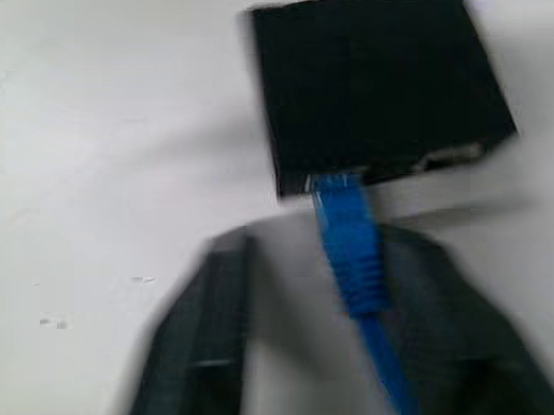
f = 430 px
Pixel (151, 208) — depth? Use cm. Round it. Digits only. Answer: 10
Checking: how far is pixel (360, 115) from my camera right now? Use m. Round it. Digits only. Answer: 0.09
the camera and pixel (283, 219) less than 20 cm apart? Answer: yes
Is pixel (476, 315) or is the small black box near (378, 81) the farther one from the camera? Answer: small black box near (378, 81)
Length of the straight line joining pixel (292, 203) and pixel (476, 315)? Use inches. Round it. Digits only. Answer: 2
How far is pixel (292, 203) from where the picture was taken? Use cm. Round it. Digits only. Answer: 10
